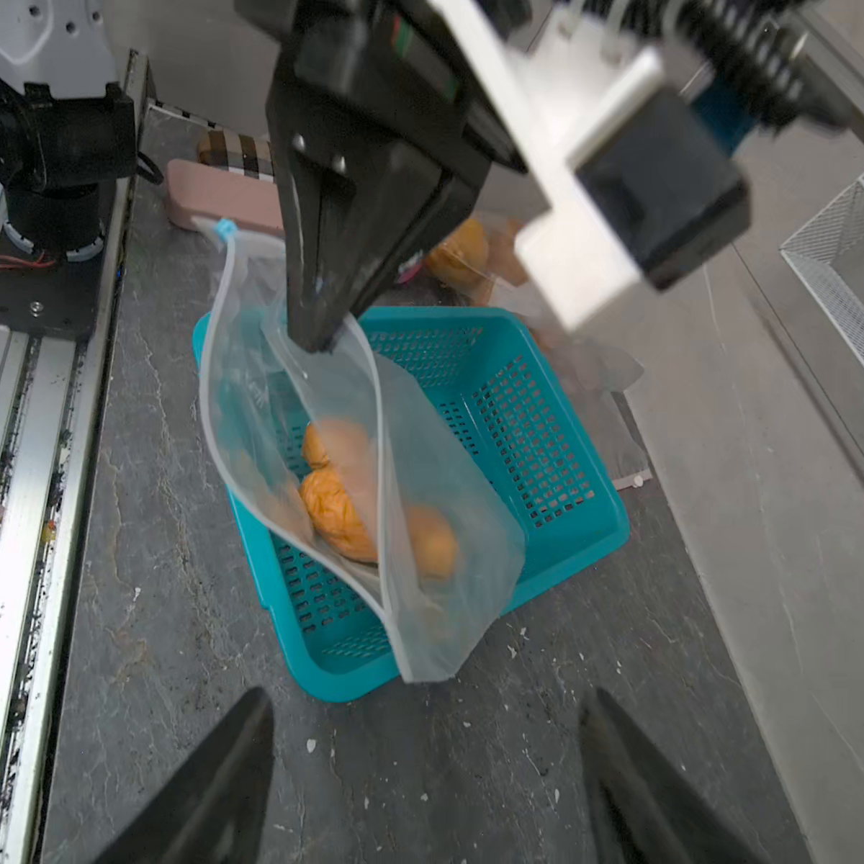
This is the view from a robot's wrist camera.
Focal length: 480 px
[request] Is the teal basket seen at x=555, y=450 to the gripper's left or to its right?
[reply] right
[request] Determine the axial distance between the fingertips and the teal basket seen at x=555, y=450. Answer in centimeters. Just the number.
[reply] 38.6
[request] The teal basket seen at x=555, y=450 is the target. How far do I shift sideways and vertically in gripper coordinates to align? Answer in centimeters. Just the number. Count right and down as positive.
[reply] (12.2, 15.4)
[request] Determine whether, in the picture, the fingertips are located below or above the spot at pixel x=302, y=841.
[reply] above
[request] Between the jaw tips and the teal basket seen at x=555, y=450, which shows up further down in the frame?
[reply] the jaw tips
